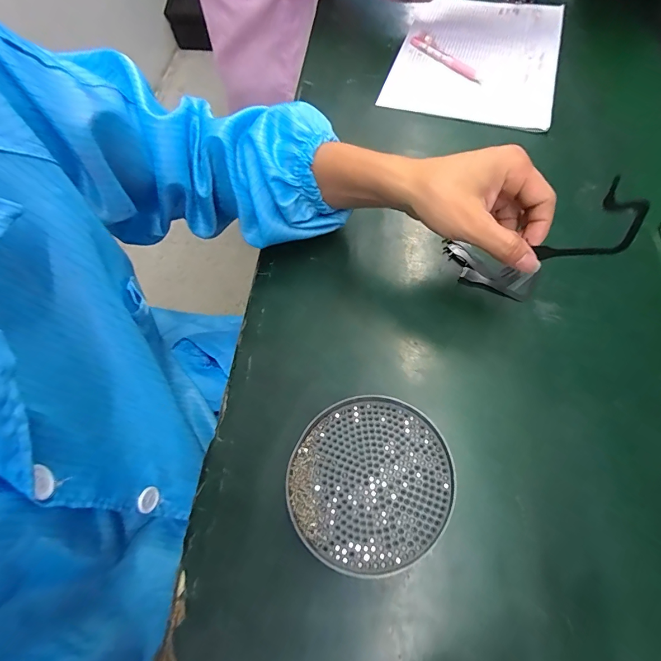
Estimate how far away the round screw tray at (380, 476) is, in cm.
26.9
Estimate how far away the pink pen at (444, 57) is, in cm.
50.9
